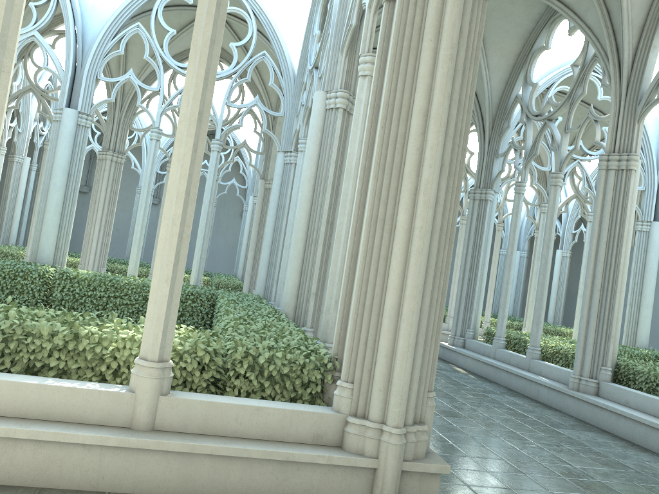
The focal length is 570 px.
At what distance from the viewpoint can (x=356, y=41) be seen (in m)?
8.03

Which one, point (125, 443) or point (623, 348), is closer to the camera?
point (125, 443)

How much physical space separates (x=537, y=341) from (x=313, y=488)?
766 centimetres

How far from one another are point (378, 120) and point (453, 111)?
2.22 feet

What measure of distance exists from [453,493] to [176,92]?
1009 cm

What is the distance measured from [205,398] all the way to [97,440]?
0.71 metres

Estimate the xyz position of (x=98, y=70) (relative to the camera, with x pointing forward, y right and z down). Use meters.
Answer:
(11.75, -4.76, -3.64)

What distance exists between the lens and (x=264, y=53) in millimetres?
12456

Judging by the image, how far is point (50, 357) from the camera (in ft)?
13.6

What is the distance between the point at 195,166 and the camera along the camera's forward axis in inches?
154

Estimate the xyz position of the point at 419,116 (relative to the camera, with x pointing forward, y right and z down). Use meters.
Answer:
(4.05, 0.64, -0.93)

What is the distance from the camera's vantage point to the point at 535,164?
45.0 ft

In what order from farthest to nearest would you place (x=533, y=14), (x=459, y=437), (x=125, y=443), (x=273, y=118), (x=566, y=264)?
(x=566, y=264), (x=273, y=118), (x=533, y=14), (x=459, y=437), (x=125, y=443)

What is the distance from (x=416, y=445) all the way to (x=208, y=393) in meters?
1.57

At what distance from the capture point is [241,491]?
12.2ft

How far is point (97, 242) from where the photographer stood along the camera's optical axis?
15907mm

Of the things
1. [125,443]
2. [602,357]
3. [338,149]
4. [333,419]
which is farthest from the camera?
[602,357]

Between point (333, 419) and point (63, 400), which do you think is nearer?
point (63, 400)

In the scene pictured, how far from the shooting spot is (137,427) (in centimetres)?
372

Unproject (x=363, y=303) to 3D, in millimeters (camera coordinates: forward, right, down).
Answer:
(4113, 248, 410)

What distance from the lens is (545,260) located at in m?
10.5

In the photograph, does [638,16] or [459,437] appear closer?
[459,437]

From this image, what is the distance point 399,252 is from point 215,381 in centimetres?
188
